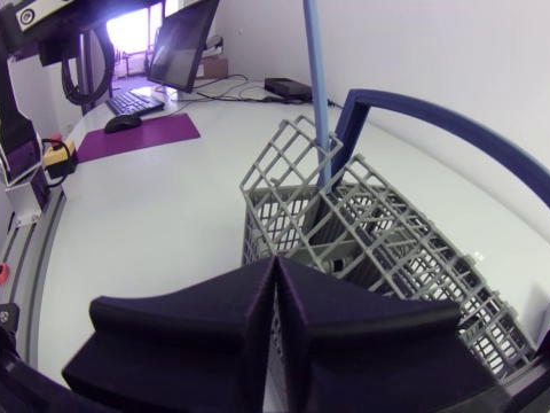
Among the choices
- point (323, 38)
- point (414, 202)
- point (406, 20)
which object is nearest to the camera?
point (414, 202)

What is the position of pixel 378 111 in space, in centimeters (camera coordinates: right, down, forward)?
(34.6, -31.3, 78.0)

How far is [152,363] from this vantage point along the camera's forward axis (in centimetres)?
3.7

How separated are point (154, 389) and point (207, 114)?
2.783 feet

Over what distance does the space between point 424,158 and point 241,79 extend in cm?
112.9

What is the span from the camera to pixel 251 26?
142.4 centimetres

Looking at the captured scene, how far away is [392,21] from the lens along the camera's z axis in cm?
59.0

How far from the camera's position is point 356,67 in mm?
799

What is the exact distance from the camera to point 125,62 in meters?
4.18

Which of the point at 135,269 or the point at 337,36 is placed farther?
the point at 337,36

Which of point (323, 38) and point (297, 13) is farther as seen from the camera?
point (297, 13)

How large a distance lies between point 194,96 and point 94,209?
0.77 m

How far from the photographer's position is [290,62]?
1.16 metres

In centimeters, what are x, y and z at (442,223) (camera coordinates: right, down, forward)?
(29.6, 3.3, 39.2)

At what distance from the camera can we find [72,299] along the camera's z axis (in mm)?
230

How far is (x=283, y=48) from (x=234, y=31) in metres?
0.84

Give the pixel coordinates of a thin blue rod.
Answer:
(316,79)

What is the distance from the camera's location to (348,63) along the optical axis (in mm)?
826
